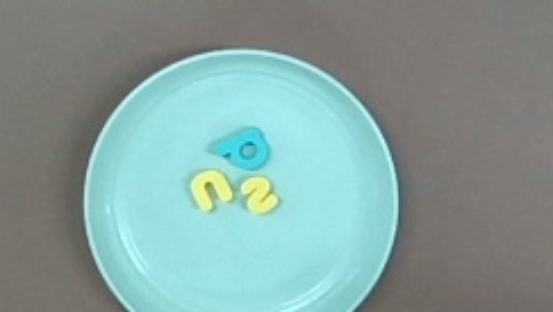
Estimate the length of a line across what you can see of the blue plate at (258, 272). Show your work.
Physical size ≈ 19.8 cm
Edge pixels: (83, 202), (397, 202)
Apparent size = 397 − 83 = 314 px
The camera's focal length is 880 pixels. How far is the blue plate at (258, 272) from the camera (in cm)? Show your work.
Distance = focal length × physical size / apparent size = 880 × 19.8 / 314 = 55.5 cm
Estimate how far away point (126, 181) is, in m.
0.564
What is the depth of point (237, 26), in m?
0.561
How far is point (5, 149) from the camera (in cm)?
56.3
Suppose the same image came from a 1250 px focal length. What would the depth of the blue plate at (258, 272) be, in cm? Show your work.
Distance = focal length × physical size / apparent size = 1250 × 19.8 / 314 = 78.8 cm
